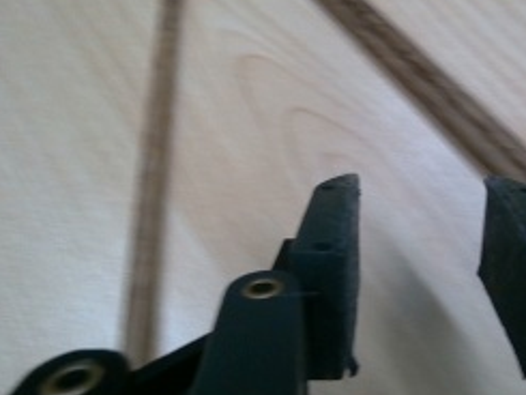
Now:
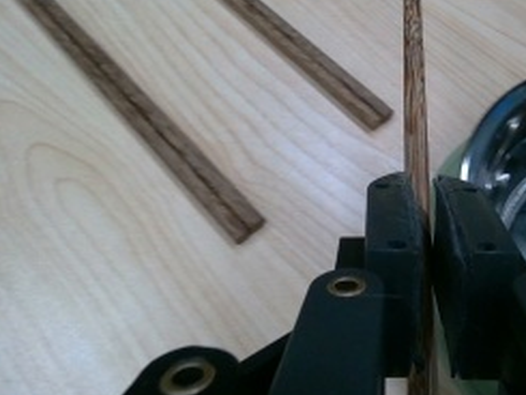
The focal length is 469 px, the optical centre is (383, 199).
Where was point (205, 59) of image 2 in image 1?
[481, 12]
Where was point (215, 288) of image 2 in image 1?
out of view
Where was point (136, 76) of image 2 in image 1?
[402, 30]
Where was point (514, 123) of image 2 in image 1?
out of view
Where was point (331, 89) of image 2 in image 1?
out of view
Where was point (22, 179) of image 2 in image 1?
[284, 151]
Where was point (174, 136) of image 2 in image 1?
[471, 106]
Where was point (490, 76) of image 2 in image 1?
out of view
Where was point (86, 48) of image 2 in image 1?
out of view
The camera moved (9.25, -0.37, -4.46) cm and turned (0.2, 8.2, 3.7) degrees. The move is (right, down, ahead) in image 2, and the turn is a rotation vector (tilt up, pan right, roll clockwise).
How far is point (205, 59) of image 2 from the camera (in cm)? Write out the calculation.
Same point in image 1: (481, 12)
Lens distortion: small
Without the rotation = (481, 12) rotated by (-0.2, -8.2, -3.7) degrees = (401, 13)
Disparity in x = 401 − 205 = 196 px
Pixels from centre = 401 − 383 = 18 px
Depth = (focal length × move right − pixels from centre × move ahead) ÷ disparity = (469 × 9.25 − 18 × (-4.46)) ÷ 196 = (4338.25 − (-80.28)) ÷ 196 = 4418.53 ÷ 196 = 22.5 cm
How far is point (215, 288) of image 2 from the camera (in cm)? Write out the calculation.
Same point in image 1: out of view, so can't triangulate
Estimated depth ≈ 17.7 cm
